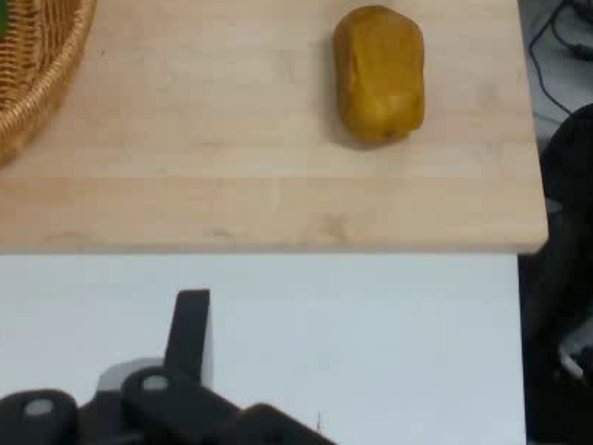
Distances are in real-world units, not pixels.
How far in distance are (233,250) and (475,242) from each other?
5.81 inches

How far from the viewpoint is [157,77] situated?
22.48 inches

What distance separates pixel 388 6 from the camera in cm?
60.2

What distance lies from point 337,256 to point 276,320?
2.18 inches

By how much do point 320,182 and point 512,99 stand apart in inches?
5.53

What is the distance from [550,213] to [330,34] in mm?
541

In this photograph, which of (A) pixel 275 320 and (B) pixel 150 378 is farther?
(A) pixel 275 320

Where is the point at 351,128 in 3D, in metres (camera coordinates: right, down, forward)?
(0.034, -0.059, 0.549)

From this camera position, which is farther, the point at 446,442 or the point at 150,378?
the point at 446,442

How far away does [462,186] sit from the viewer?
1.816 feet

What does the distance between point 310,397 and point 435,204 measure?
5.66 inches

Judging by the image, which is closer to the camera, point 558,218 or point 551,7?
point 558,218

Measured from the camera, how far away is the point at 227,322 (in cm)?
51.3

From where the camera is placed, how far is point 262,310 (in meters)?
0.52

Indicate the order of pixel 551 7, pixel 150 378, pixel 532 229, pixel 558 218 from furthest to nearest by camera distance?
pixel 551 7, pixel 558 218, pixel 532 229, pixel 150 378

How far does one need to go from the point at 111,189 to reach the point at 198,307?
0.38 m

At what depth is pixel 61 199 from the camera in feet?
1.75

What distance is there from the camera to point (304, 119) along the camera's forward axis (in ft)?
1.85

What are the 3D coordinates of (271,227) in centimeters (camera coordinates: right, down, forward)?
(-1.5, 0.3, 53.5)

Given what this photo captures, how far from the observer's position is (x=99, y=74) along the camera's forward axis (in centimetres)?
56.9

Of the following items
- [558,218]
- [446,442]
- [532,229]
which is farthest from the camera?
[558,218]

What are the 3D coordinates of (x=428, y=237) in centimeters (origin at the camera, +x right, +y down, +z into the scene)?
(8.0, 0.9, 53.9)

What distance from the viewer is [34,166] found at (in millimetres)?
541
